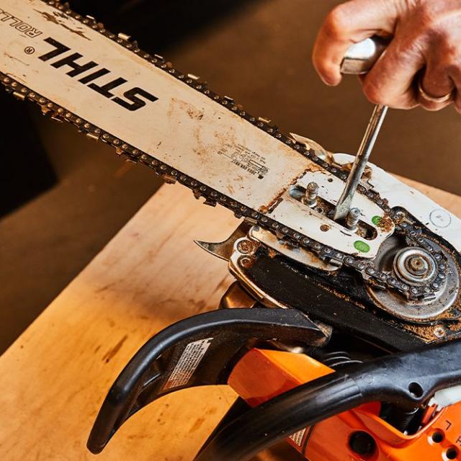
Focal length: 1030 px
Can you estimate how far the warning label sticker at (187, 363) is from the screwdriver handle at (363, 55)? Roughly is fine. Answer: Approx. 23 centimetres.
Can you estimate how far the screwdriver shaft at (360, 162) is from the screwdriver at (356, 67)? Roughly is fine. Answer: Approx. 8 centimetres.
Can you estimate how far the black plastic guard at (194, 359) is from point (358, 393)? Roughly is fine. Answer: Approx. 12 centimetres.
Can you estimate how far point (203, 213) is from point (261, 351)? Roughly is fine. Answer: Approx. 26 centimetres.
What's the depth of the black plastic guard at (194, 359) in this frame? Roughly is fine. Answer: Approx. 67 centimetres.
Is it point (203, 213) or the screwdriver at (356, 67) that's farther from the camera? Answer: Point (203, 213).
